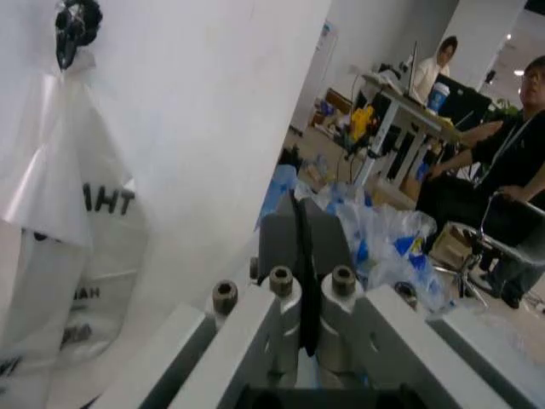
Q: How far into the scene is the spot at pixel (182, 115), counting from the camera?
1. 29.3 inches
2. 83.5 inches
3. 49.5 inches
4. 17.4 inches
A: 4. 17.4 inches
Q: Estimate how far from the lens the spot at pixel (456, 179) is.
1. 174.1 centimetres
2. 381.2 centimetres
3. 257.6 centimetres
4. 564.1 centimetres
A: 1. 174.1 centimetres
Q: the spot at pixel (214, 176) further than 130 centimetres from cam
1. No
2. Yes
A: 1. No
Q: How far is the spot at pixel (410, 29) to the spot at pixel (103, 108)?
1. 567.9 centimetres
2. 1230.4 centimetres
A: 1. 567.9 centimetres
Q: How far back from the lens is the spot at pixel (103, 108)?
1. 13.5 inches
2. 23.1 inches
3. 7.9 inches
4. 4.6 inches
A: 1. 13.5 inches
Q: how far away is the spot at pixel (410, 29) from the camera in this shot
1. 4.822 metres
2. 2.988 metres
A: 1. 4.822 metres
